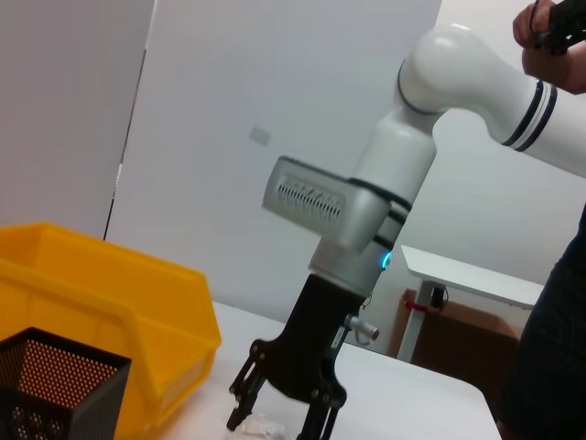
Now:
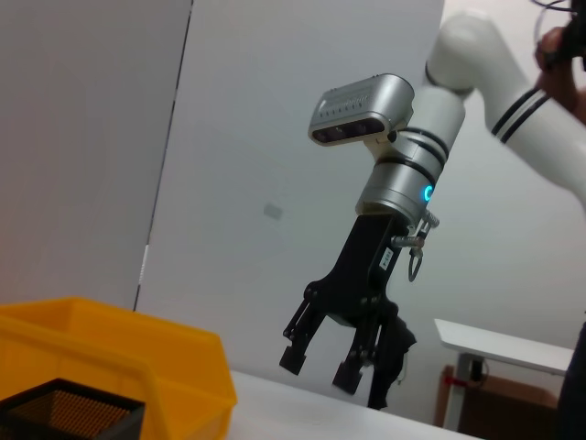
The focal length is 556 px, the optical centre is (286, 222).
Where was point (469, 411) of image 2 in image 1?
[427, 334]
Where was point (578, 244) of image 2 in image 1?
[548, 179]
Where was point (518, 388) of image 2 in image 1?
[475, 314]
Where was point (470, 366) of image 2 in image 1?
[432, 292]
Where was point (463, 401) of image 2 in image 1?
[422, 325]
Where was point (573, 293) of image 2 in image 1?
[537, 227]
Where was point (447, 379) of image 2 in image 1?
[408, 303]
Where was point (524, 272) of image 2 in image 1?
[492, 204]
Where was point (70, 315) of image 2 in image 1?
[38, 243]
